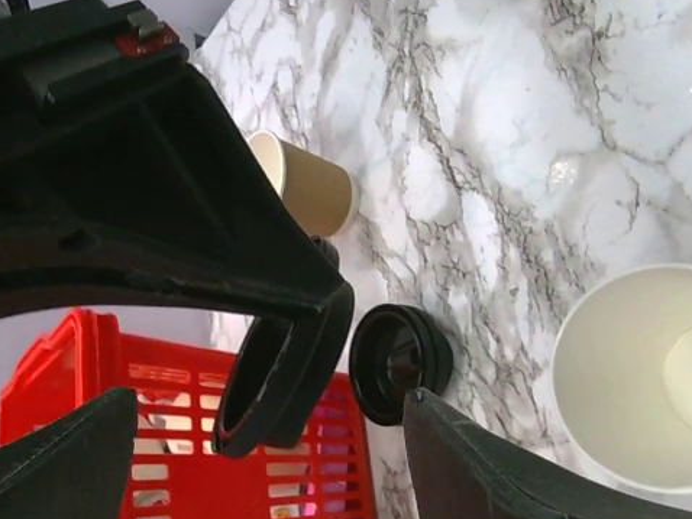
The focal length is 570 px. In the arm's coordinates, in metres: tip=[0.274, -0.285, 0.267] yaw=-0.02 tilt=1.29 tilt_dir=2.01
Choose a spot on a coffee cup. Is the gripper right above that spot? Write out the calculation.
Coffee cup: at (652, 373)
Spot straight below the gripper: (690, 414)
Error right in the image ≈ -0.014 m
Error up in the image ≈ 0.022 m
Image right, in the arm's axes = (cos(yaw), sin(yaw)) = (cos(-0.02), sin(-0.02)) = (1.000, -0.020)
Image up, in the arm's axes = (-sin(yaw), cos(yaw)) = (0.020, 1.000)
Move = error right × image right + error up × image up = -0.014 × (1.000, -0.020) + 0.022 × (0.020, 1.000) = (-0.014, 0.022) m
New position = tip + move = (0.274, -0.285) + (-0.014, 0.022) = (0.260, -0.263) m
Distance to move = √((-0.014)² + 0.022²) = 0.026 m
Lined up (within 0.02 m)? 0.026 ≥ 0.02, so no
